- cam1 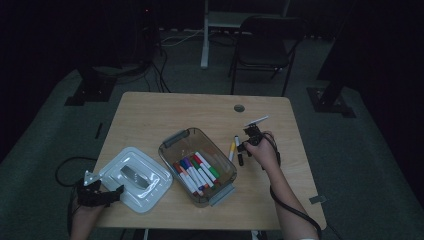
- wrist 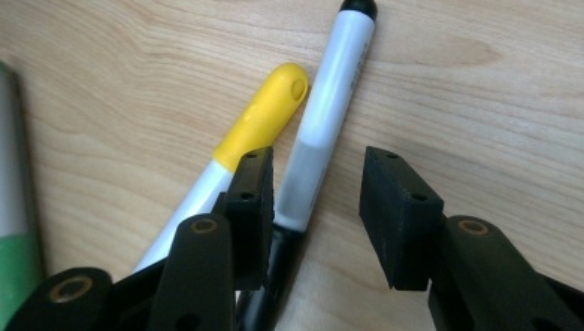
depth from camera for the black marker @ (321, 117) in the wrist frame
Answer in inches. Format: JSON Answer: {"estimate_in": 4.6}
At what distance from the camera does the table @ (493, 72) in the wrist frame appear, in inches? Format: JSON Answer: {"estimate_in": 4.6}
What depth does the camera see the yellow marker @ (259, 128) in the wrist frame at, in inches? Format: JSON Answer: {"estimate_in": 4.7}
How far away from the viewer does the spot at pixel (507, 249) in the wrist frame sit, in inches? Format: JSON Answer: {"estimate_in": 2.5}
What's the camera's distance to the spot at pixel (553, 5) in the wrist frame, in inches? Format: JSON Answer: {"estimate_in": 4.5}
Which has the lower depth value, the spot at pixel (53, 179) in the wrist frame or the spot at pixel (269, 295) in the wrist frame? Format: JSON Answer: {"estimate": "spot at pixel (269, 295) in the wrist frame"}
